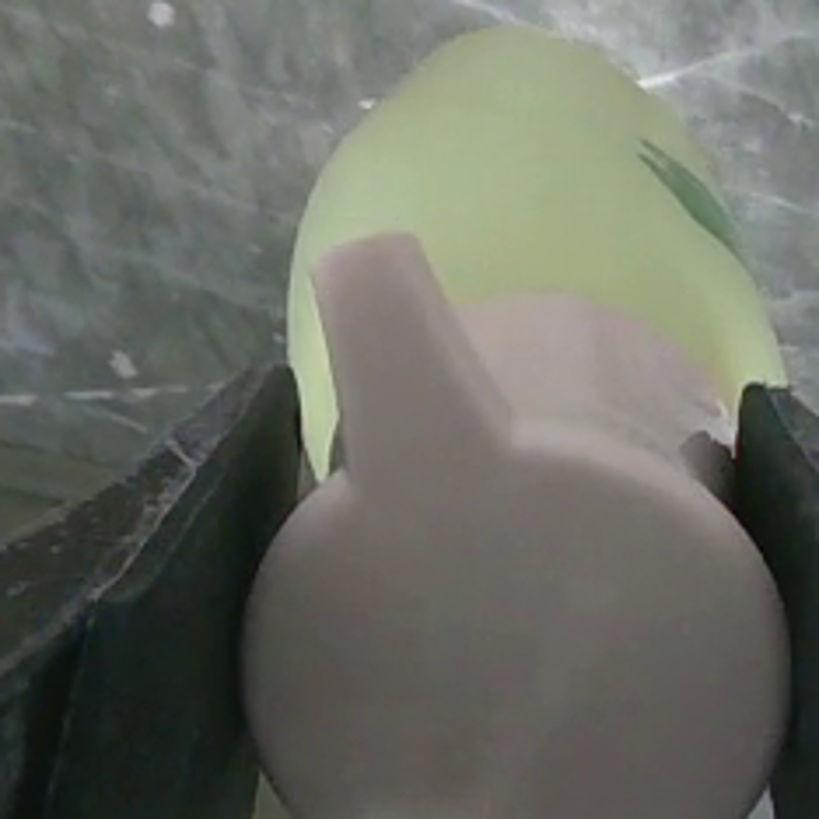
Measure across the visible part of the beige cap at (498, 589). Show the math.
Real size ~ 4.4 cm
Opposite edges: (275, 545), (786, 647)
Apparent size = sqrt((786 - 275)**2 + (647 - 545)**2) = 521 px
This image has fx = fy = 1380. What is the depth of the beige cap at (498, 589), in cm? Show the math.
Depth = focal length * real size / apparent size = 1380 * 4.4 / 521 = 11.7 cm
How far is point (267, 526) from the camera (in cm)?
13.5
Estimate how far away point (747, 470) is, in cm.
13.9
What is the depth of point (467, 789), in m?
0.11
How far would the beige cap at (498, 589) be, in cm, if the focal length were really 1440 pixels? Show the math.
Depth = focal length * real size / apparent size = 1440 * 4.4 / 521 = 12.2 cm
